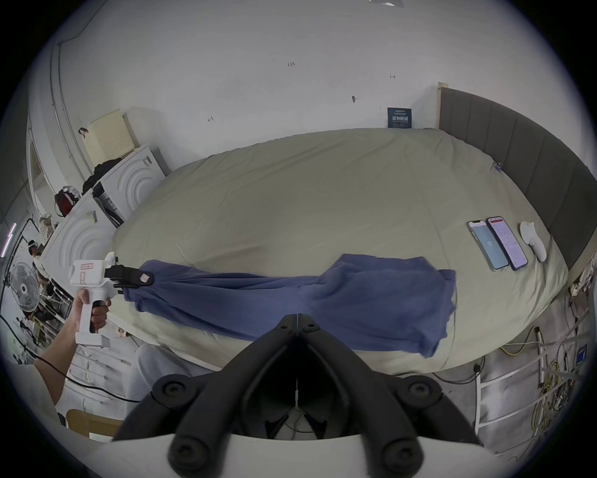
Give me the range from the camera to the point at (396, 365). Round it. 20 centimeters
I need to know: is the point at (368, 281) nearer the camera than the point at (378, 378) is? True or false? false
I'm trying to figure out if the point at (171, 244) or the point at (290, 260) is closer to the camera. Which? the point at (290, 260)
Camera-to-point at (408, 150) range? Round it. 58 centimeters
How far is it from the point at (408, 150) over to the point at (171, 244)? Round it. 94 centimeters
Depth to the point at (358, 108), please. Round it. 90 centimeters
